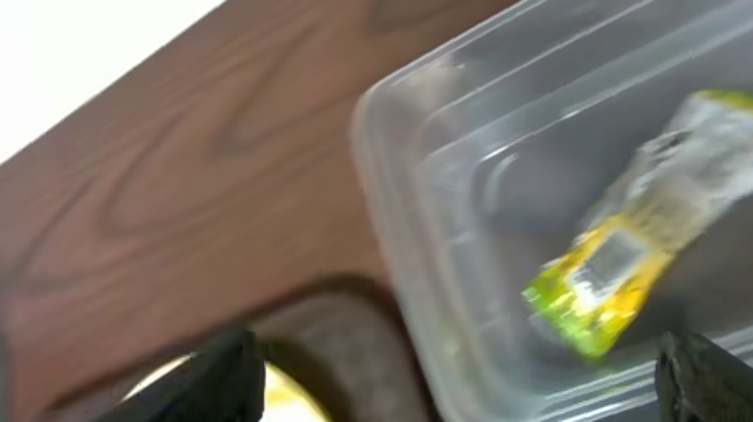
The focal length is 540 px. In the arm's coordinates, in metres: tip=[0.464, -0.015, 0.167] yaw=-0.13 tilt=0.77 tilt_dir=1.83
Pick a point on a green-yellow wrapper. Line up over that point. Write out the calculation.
Green-yellow wrapper: pixel (663, 220)
Spot straight below the gripper: (575, 346)
Gap right in the picture: about 0.042 m
Gap up in the picture: about 0.049 m
Picture right, in the arm's axes = (cos(yaw), sin(yaw)) = (cos(-0.13), sin(-0.13)) = (0.992, -0.130)
Picture up, in the arm's axes = (-sin(yaw), cos(yaw)) = (0.130, 0.992)
Move = gap right * picture right + gap up * picture up = 0.042 * (0.992, -0.130) + 0.049 * (0.130, 0.992) = (0.048, 0.043) m
Goal = tip + move = (0.464, -0.015) + (0.048, 0.043) = (0.512, 0.028) m
Length of the move = sqrt(0.048^2 + 0.043^2) = 0.064 m
Lined up already (within 0.02 m)? 0.064 >= 0.02, so no
